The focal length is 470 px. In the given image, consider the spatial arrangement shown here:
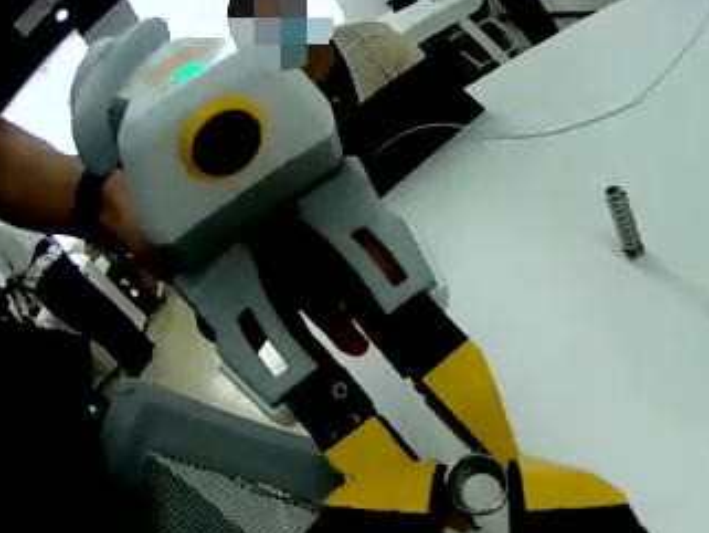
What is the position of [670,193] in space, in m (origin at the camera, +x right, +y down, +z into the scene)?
(0.246, -0.057, 0.302)

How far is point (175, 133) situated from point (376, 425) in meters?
0.101

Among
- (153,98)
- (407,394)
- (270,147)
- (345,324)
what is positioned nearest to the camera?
(153,98)

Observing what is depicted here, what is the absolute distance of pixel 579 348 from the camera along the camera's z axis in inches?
10.51

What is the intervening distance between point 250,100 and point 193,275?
70mm

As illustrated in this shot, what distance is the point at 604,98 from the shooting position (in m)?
0.470

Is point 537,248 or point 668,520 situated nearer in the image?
point 668,520

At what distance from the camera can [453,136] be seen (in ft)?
2.101

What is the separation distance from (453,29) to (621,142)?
6.303ft

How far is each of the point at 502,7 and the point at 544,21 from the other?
0.287 m

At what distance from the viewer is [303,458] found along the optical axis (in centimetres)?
32.7

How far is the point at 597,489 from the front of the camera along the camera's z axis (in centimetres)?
7.7

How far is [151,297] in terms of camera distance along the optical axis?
388.2 cm

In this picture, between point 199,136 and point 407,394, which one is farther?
point 407,394

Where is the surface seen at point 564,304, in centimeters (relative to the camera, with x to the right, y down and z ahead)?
(14.5, 2.8, 30.0)

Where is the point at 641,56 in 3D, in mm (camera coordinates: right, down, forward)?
(373, -289, 493)

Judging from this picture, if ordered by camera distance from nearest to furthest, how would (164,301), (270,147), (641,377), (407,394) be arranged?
(270,147)
(641,377)
(407,394)
(164,301)

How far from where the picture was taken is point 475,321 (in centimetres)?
34.5

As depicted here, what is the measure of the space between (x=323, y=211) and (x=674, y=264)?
242 mm

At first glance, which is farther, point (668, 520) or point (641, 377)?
point (641, 377)

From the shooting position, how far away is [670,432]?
19.0cm

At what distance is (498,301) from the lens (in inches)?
13.60

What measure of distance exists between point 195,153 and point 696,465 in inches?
9.84
